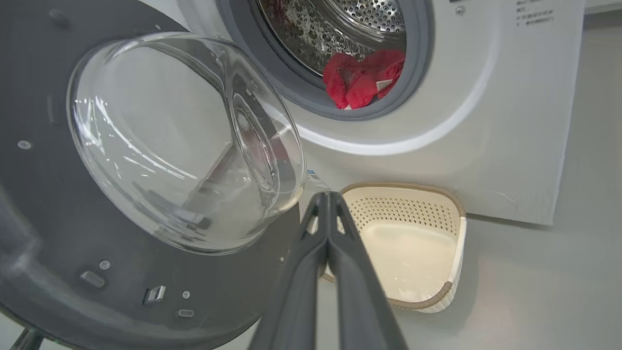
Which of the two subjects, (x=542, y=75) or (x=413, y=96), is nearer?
(x=542, y=75)

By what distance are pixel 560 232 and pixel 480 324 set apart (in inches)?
7.67

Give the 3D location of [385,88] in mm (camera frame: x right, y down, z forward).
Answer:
(103, -119, 359)

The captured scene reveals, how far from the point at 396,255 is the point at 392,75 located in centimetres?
34.1

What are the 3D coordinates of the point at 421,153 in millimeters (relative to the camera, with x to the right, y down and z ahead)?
(159, -31, 374)

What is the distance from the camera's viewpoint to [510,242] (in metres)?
0.423

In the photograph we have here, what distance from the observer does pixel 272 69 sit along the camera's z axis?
423 mm

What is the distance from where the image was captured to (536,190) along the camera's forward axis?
0.324m

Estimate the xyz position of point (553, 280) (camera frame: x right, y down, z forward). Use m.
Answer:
(0.357, 0.155, 0.365)

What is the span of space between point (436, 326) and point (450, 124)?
32.4cm

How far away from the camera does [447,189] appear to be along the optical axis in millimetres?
418

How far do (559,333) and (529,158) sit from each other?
9.94 inches

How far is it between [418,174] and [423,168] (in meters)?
0.022

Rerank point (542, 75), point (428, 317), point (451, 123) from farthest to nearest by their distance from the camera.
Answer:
point (428, 317), point (451, 123), point (542, 75)

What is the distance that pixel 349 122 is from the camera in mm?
424

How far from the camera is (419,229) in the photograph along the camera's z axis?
1.672 ft

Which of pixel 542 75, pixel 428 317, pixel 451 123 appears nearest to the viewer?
pixel 542 75

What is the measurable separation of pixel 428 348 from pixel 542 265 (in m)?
0.218

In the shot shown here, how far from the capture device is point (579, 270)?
35.4 centimetres

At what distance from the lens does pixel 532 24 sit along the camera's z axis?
0.180 m

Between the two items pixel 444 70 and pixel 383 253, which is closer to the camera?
pixel 444 70

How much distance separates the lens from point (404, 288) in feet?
1.533

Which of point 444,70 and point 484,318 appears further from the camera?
point 484,318
